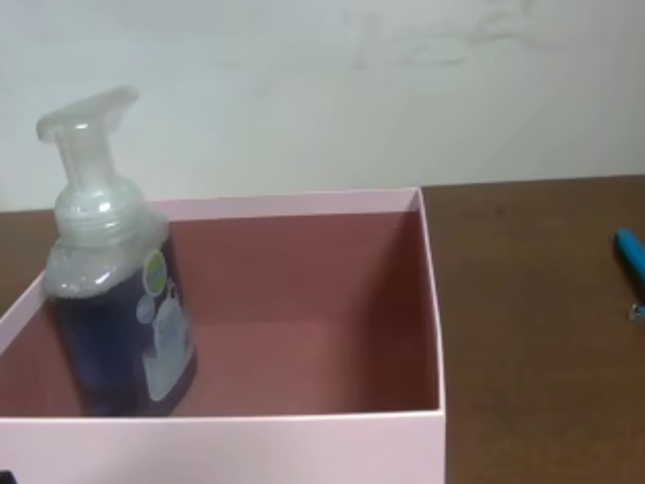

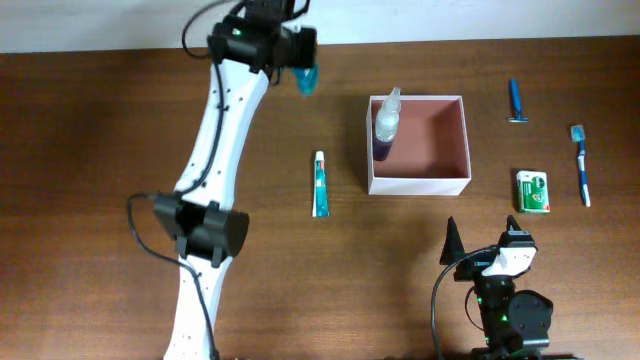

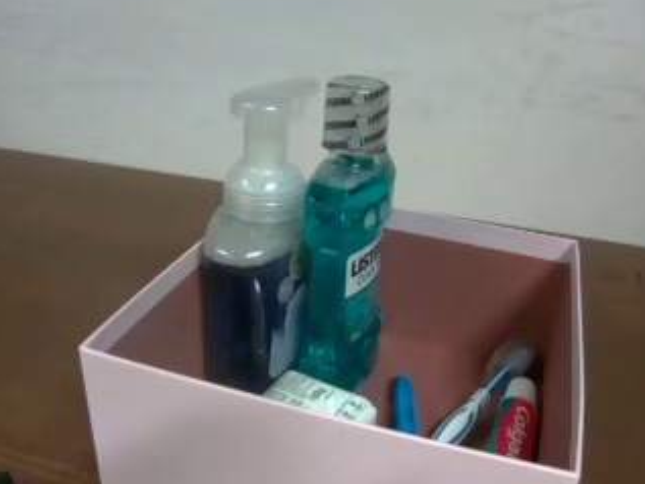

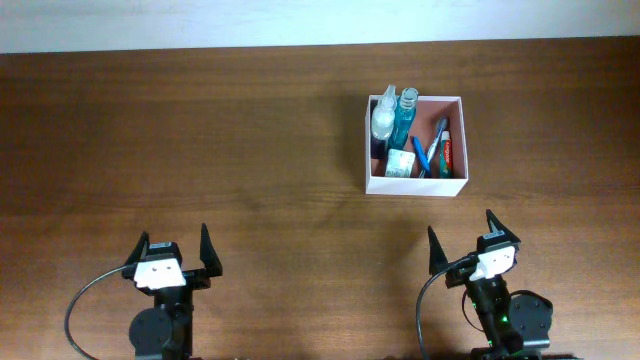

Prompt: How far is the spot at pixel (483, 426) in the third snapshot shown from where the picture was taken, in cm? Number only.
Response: 36.4

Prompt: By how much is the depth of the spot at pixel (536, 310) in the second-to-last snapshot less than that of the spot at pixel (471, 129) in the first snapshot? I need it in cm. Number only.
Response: 20.5

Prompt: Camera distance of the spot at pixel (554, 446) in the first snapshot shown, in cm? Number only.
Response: 32.1

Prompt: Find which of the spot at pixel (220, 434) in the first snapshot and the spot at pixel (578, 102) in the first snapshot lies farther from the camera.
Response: spot at pixel (578, 102) in the first snapshot

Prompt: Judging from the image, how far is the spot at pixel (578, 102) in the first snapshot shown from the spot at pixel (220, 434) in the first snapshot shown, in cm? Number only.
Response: 48.2

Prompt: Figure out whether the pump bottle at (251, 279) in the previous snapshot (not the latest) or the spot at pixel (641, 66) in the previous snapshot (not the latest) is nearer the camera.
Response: pump bottle at (251, 279) in the previous snapshot (not the latest)

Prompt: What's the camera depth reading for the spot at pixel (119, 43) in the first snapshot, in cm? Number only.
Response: 57.9

